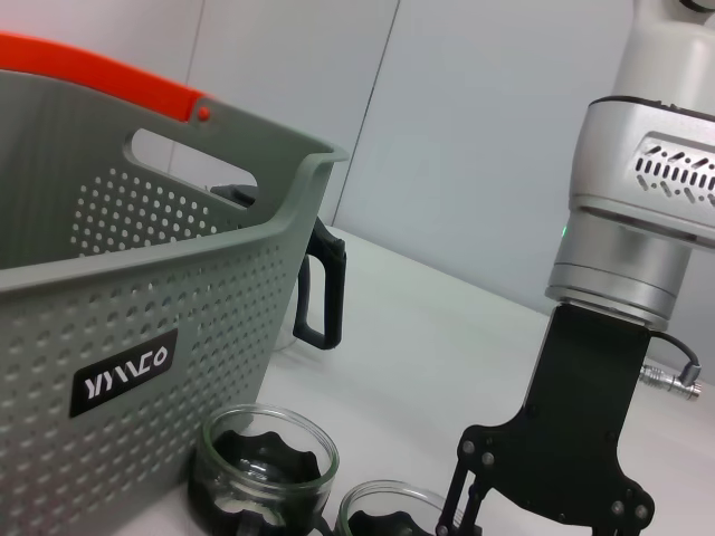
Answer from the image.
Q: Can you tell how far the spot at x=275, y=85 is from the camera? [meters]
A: 0.767 meters.
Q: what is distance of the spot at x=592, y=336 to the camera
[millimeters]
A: 307 millimeters.
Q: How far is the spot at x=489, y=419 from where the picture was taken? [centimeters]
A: 57.8 centimeters.
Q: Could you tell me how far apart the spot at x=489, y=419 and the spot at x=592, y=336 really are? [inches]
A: 11.3 inches.
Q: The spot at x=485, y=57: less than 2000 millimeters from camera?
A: Yep.
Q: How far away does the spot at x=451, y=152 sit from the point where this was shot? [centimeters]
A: 94.1 centimeters.
